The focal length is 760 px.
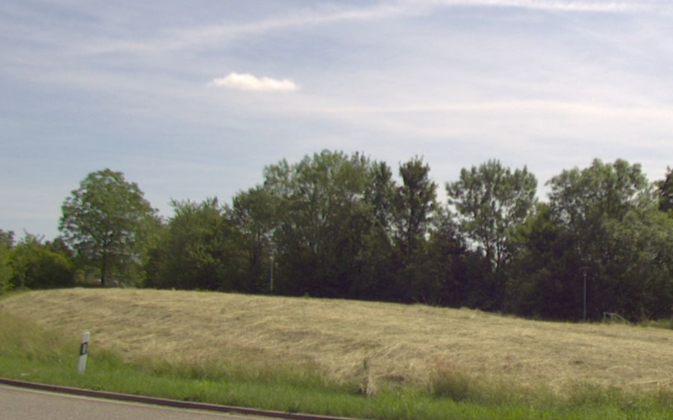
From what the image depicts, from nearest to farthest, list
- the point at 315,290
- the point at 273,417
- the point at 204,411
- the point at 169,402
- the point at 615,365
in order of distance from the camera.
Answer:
the point at 273,417
the point at 204,411
the point at 169,402
the point at 615,365
the point at 315,290

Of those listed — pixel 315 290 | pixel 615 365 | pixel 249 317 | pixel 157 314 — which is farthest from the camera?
pixel 315 290

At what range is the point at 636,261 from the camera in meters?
44.4

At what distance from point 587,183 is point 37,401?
127 ft

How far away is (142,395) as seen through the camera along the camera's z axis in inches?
507

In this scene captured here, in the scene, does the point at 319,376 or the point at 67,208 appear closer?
the point at 319,376

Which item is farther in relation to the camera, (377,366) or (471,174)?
(471,174)

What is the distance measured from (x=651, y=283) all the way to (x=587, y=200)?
645 centimetres

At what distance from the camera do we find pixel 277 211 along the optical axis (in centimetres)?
6033

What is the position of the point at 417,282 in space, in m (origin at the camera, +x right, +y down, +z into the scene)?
(5.69, 4.96, 52.90)

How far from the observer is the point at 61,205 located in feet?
229

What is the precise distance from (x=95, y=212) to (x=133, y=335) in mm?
47157

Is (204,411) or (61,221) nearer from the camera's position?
(204,411)

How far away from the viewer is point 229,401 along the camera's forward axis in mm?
11476

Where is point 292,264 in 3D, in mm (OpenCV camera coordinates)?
(-3376, 4240, 61345)

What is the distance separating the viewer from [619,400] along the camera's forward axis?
1027 cm

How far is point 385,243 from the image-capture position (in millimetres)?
56399

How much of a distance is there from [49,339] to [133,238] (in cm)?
4549

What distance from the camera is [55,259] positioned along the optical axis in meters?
74.0

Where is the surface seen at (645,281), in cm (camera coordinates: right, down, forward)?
(1737, 379, 4076)

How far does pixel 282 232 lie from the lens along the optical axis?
203 ft

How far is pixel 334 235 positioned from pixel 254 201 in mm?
16129

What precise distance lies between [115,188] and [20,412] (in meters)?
62.0
